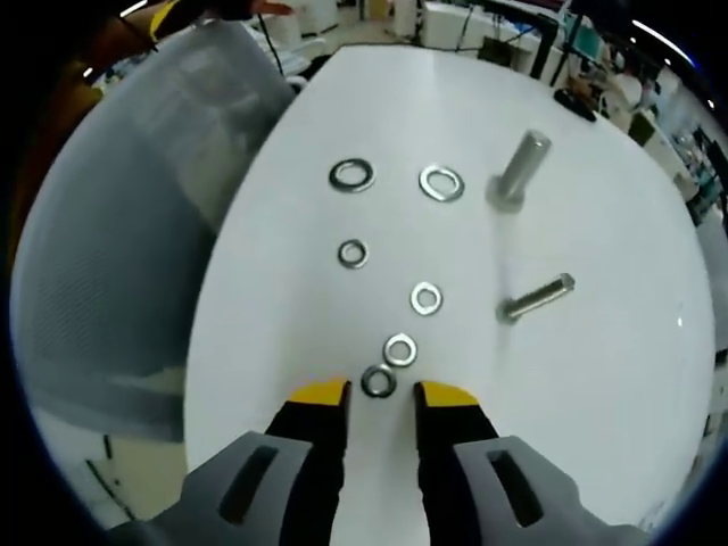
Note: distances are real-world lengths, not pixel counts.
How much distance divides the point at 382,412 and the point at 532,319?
4.30 inches

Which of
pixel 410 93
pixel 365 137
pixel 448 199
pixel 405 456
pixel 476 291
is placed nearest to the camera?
pixel 405 456

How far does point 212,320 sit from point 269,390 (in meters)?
0.062

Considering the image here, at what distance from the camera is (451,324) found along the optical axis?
0.131m

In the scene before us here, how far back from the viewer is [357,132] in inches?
7.36

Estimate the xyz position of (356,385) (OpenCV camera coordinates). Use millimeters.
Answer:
(-9, 58, 121)

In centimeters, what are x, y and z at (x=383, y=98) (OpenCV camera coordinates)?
(1.2, -19.4, 20.9)

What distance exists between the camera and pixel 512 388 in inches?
4.59

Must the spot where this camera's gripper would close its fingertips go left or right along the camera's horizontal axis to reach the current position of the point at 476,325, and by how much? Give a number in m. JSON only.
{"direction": "right", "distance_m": 0.056}

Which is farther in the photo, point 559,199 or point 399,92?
point 399,92

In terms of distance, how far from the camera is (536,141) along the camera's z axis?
99 mm

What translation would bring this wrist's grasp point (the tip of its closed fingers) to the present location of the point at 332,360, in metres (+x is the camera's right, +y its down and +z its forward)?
(-0.026, -0.016, 0.001)

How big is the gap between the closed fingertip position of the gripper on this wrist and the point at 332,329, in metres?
0.042

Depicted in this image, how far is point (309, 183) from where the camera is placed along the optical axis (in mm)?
167

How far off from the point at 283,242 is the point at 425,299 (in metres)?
0.097

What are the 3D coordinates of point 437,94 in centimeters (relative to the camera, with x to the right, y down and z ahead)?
(7.5, -21.2, 21.4)

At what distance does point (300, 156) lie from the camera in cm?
17.9

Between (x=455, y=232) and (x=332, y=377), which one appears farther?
(x=455, y=232)

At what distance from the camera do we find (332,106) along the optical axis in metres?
0.206

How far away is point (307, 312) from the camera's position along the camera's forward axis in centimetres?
13.5

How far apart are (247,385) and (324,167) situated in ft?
0.537

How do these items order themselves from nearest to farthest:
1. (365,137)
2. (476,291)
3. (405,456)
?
(405,456)
(476,291)
(365,137)

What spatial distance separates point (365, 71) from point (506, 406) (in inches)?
15.53

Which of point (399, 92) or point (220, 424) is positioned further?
point (399, 92)

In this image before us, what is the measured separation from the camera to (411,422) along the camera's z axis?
0.373 feet

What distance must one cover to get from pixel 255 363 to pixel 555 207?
10.13 inches

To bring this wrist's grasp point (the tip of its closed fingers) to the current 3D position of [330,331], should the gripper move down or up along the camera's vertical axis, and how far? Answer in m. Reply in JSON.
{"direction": "up", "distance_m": 0.031}
